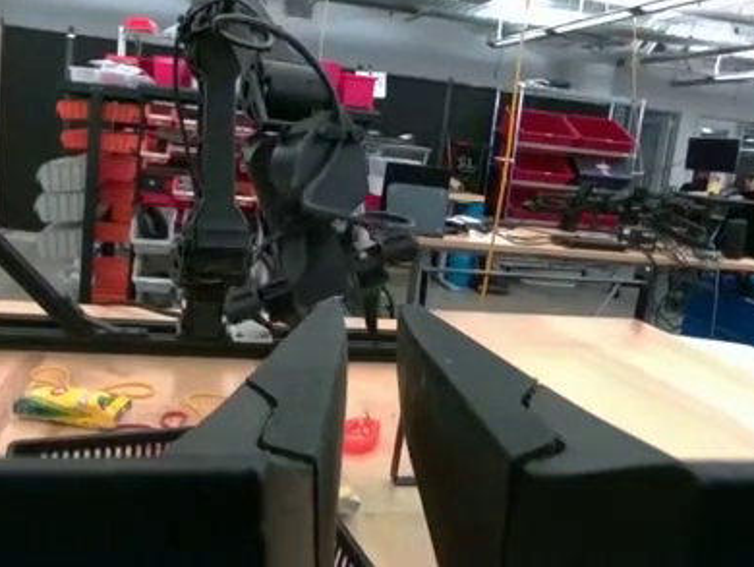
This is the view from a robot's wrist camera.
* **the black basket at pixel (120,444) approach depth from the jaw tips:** 0.256 meters
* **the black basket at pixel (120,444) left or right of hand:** left
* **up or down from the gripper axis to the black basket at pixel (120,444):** down
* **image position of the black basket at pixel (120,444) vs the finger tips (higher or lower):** lower
